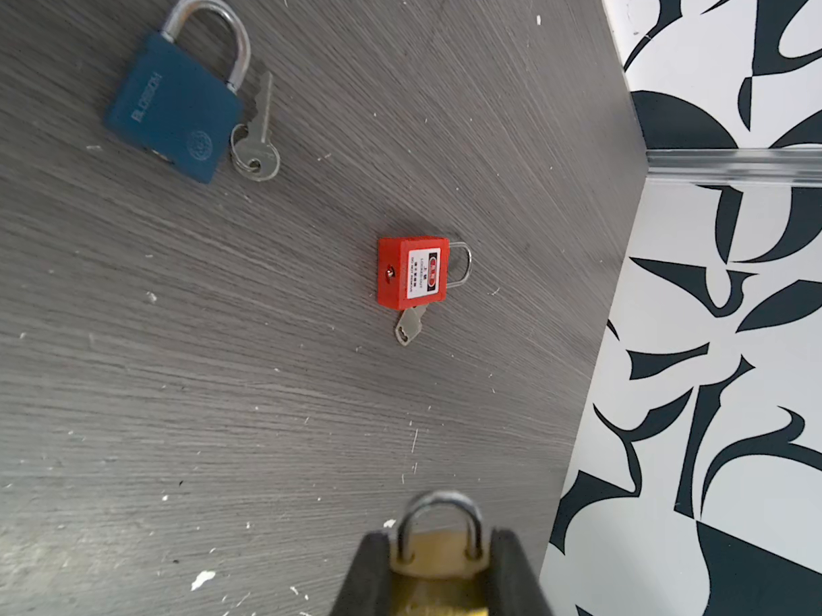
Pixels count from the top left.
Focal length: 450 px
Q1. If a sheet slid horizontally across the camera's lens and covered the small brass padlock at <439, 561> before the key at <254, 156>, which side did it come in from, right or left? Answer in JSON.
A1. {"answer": "right"}

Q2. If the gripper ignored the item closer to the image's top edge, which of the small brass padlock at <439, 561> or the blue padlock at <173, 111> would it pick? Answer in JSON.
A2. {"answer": "the small brass padlock"}

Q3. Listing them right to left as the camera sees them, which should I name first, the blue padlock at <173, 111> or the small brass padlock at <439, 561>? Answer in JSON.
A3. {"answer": "the small brass padlock"}

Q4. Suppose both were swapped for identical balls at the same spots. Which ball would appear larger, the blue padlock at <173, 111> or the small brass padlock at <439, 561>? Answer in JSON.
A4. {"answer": "the small brass padlock"}

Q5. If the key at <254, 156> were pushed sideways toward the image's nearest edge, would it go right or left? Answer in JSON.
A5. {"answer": "left"}

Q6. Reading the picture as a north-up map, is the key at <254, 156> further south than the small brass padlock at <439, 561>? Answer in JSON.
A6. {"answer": "no"}

